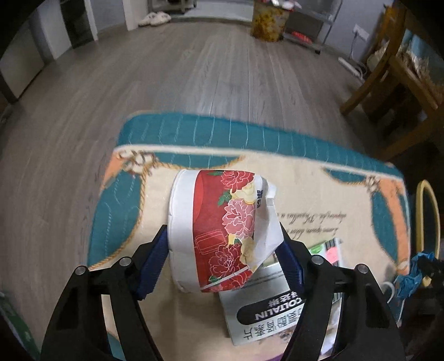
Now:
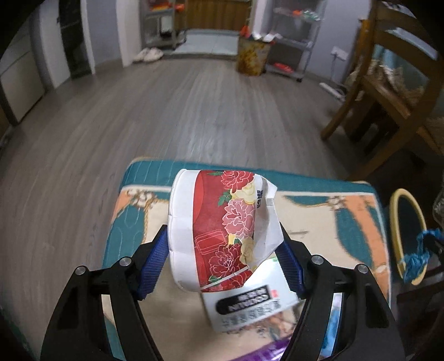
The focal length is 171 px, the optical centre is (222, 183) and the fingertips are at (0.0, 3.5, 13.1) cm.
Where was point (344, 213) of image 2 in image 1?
[379, 197]
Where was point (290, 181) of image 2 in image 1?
[327, 151]
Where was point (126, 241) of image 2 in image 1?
[116, 222]
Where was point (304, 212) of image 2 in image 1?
[343, 190]
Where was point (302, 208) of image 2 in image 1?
[341, 185]
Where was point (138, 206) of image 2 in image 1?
[133, 173]
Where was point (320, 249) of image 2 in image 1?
[356, 237]
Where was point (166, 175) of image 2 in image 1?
[172, 130]
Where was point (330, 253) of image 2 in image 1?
[365, 243]
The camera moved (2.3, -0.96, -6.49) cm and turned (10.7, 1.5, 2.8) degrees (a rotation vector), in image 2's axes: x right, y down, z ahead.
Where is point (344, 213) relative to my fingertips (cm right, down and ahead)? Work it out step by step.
In image 1: (379, 197)
Lens distortion: too large to triangulate
Estimated depth ~ 25.1 cm
Right of the camera ~ 22.3 cm
Down from the camera ~ 5.4 cm
From the fingertips = (right, down, depth) - fingertips = (22.3, 5.4, 25.1) - (0.0, 3.5, 13.1) = (22.3, 1.9, 12.0) cm
Between the fingers? no
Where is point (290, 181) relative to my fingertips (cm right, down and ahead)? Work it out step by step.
In image 1: (327, 151)
Lens distortion: too large to triangulate
Estimated depth ~ 27.4 cm
Right of the camera ~ 11.6 cm
Down from the camera ~ -0.4 cm
From the fingertips = (right, down, depth) - fingertips = (11.6, -0.4, 27.4) - (0.0, 3.5, 13.1) = (11.6, -3.9, 14.3) cm
Between the fingers? no
